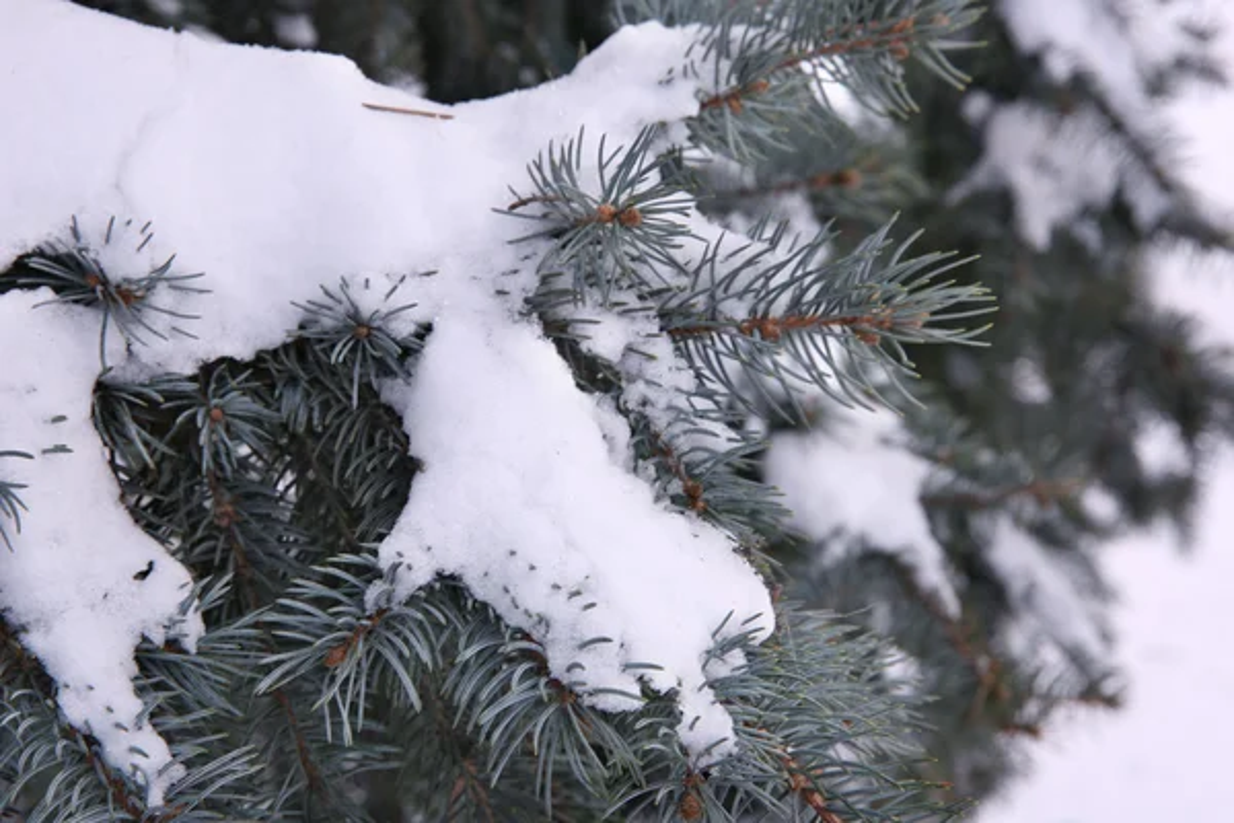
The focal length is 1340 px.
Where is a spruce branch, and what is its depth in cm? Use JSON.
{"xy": [817, 315], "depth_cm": 58.6}
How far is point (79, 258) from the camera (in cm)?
56.6
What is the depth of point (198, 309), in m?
0.584
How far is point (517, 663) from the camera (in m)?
0.549
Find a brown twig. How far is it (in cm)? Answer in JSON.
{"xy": [827, 50], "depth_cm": 66.8}
